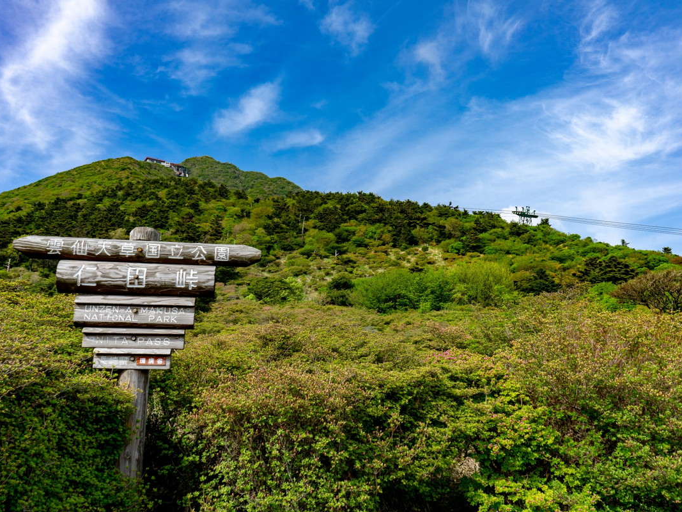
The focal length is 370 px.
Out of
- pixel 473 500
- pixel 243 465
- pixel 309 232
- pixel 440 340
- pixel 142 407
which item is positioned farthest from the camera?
pixel 309 232

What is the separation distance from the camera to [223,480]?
6.35 meters

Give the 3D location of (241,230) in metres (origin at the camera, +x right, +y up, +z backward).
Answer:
(-13.67, 3.53, -50.76)

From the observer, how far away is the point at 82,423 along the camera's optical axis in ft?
16.3

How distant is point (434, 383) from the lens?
8520mm

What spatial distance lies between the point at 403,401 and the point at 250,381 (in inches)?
124

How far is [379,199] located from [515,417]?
61.8 metres

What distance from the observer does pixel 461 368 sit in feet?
30.6

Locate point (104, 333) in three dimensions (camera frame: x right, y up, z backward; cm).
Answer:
(-286, -93, -445)

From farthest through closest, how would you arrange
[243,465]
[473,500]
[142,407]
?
[473,500], [243,465], [142,407]

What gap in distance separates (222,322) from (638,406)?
1867cm

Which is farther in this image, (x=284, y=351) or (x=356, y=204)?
(x=356, y=204)

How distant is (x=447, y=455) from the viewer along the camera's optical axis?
747 centimetres

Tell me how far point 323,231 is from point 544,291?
29712 mm

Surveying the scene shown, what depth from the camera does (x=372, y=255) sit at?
46.6 m

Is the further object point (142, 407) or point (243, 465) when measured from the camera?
point (243, 465)

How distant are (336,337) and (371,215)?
1922 inches

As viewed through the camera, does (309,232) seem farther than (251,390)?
Yes

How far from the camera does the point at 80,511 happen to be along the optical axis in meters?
3.99

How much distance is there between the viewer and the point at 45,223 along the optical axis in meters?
44.9

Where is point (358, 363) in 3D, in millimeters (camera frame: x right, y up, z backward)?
(437, -2643, -9123)

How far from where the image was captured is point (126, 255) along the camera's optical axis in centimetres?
451

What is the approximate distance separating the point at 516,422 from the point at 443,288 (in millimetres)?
26842
